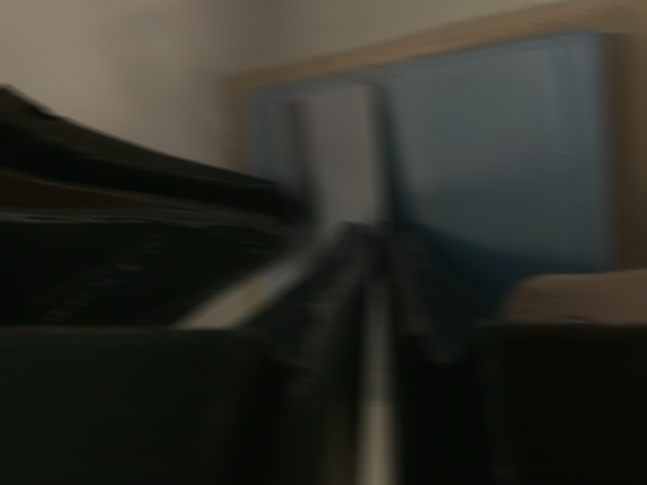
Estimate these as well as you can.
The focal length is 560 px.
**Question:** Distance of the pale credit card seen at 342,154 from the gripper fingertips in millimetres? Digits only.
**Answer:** 28

